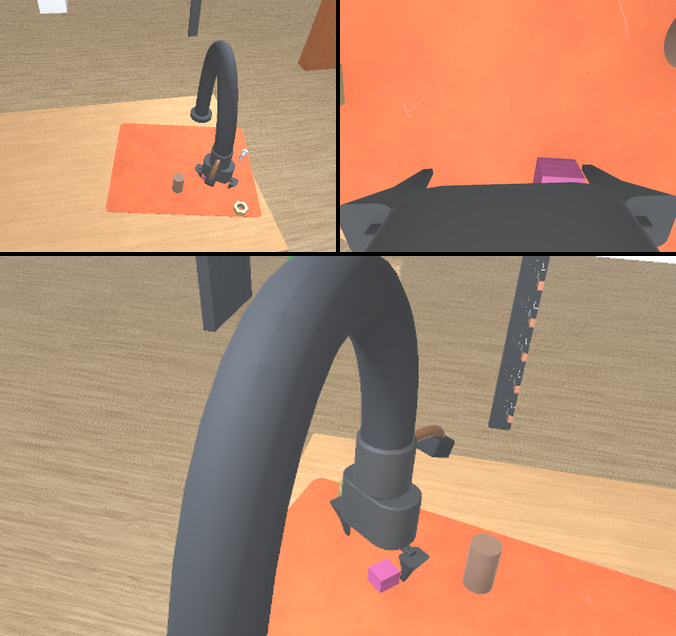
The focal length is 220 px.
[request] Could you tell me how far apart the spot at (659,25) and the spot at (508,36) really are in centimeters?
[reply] 7.8 cm
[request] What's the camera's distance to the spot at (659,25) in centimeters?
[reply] 11.4 cm
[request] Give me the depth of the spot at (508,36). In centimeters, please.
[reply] 11.4 cm
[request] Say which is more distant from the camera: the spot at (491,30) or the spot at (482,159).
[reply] the spot at (482,159)
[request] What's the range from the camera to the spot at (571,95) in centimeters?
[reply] 12.9 cm
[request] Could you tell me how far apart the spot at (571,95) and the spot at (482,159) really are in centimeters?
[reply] 6.9 cm
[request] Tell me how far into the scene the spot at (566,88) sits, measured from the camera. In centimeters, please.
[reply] 12.7 cm
